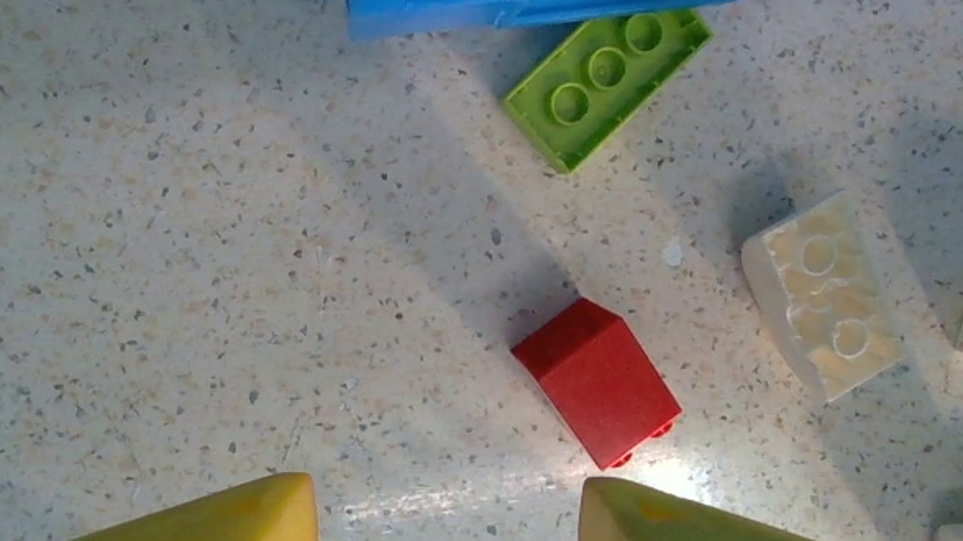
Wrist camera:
> Which of the red lego near (586, 358) or the lime green lego near (611, 64) has the larger y coordinate if y increases downward in the image?
the red lego
> If you rotated this photo by 180 degrees, would the lime green lego near (611, 64) be the higher of the two, compared with the red lego near (586, 358)?
no
